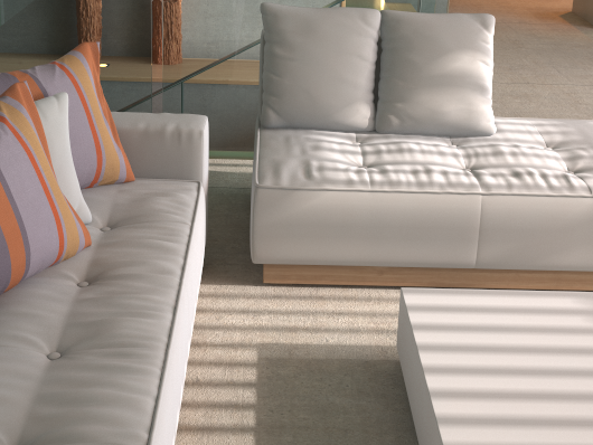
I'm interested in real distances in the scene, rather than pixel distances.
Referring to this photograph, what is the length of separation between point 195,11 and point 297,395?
2205 mm

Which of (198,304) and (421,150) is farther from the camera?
(421,150)

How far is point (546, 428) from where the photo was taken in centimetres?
239

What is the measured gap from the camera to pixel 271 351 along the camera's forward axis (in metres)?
3.16

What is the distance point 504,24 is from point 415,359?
5.95 metres

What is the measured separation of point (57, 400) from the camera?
7.04 ft

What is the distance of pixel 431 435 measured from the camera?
8.10ft

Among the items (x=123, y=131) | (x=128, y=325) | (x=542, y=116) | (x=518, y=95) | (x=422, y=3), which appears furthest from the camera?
(x=518, y=95)

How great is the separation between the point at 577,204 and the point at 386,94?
921 millimetres

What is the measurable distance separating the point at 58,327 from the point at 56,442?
47 cm

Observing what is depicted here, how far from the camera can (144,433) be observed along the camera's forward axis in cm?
207

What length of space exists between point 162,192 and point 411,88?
120cm

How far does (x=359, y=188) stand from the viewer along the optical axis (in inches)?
134

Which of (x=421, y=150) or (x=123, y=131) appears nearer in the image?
(x=123, y=131)

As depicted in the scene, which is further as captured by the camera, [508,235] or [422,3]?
[422,3]

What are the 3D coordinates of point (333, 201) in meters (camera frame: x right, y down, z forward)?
(0.13, -0.07, 3.39)

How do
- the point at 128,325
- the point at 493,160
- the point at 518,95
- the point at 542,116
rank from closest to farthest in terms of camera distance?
the point at 128,325 < the point at 493,160 < the point at 542,116 < the point at 518,95

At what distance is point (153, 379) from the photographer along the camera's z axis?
224cm

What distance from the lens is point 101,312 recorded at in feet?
8.20

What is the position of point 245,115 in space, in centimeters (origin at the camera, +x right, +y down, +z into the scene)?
(-24, -51, 471)

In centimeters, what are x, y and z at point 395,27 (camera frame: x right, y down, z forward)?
(40, -78, 392)

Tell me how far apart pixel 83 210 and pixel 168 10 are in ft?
5.81

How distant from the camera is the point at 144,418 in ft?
6.92
